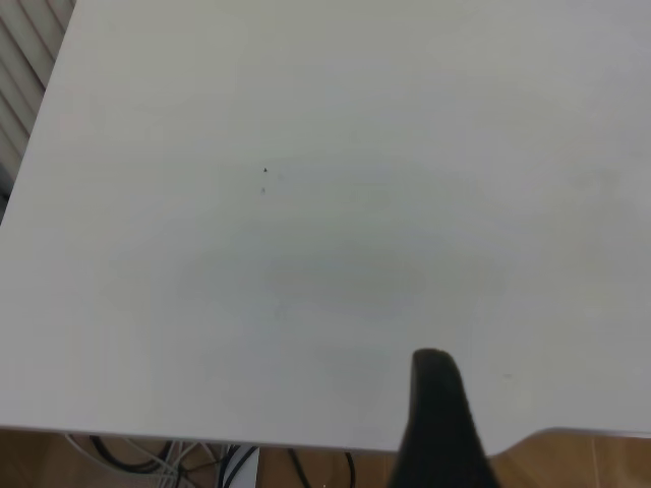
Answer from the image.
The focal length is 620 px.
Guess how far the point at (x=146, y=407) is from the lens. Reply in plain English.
Close to 47.2 centimetres.
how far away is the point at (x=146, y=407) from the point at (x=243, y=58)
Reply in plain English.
Somewhere around 34.8 centimetres.
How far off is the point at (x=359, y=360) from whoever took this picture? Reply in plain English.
It's 48.6 centimetres away.
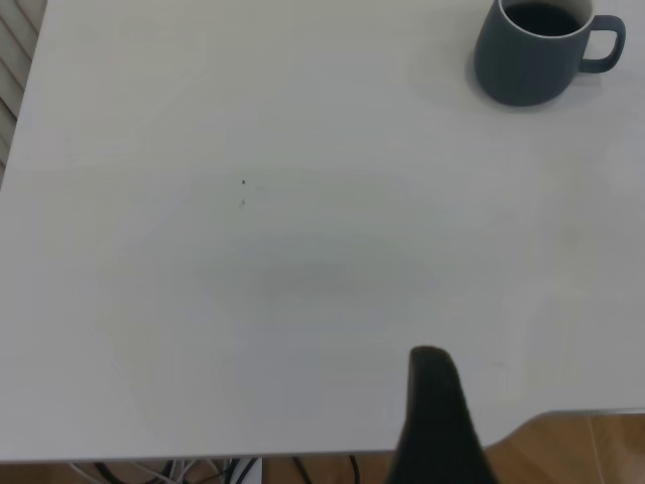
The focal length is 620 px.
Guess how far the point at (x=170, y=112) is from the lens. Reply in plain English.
Close to 60.0 centimetres.
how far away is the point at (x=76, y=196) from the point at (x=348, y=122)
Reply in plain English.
Somewhere around 25.8 centimetres.
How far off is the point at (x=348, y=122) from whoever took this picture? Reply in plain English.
It's 58.8 centimetres away.
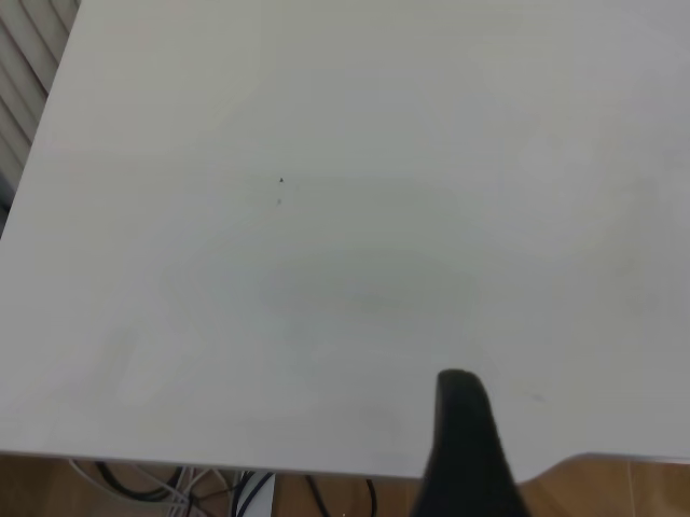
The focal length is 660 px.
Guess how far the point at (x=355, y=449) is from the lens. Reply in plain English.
Close to 46.5 centimetres.
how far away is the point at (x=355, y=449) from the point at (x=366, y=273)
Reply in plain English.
Somewhere around 13.8 centimetres.
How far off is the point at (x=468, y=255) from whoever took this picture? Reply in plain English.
It's 53.0 centimetres away.
